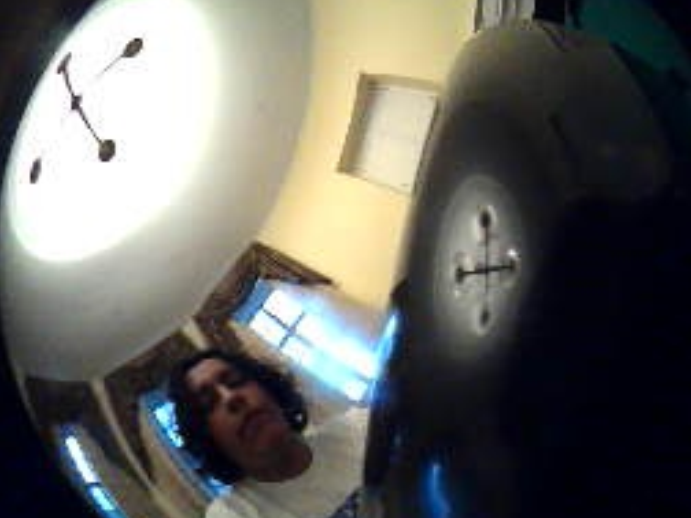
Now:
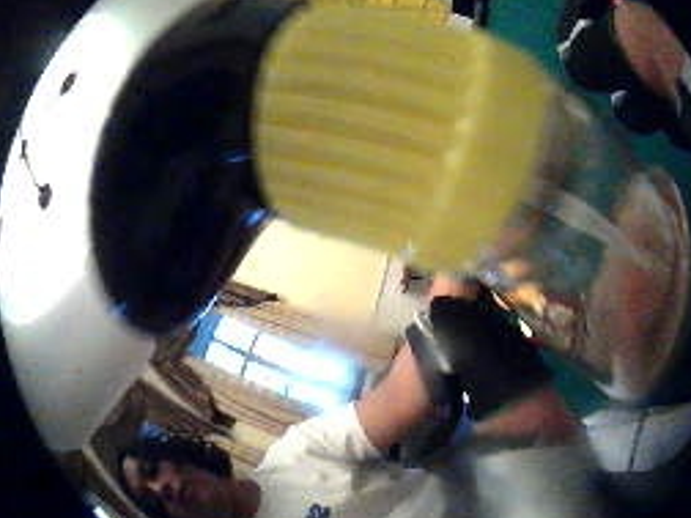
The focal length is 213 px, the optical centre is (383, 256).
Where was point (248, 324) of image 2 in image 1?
[297, 301]
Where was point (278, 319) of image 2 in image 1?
[327, 302]
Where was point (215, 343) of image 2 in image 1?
[262, 313]
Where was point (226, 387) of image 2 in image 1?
[262, 356]
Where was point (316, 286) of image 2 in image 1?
[370, 278]
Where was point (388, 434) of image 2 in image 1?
hidden
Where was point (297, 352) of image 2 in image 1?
[338, 337]
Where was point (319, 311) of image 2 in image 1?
[368, 302]
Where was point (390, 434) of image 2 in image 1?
hidden
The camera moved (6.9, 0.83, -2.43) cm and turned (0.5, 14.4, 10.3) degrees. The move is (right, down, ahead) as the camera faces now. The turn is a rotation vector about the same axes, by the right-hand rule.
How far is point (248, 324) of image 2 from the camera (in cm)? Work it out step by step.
In image 1: (297, 301)
Lens distortion: too large to triangulate
Estimated depth ≈ 228.5 cm
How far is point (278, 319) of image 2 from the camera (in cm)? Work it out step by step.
In image 1: (327, 302)
Lens distortion: too large to triangulate
Estimated depth ≈ 234.6 cm
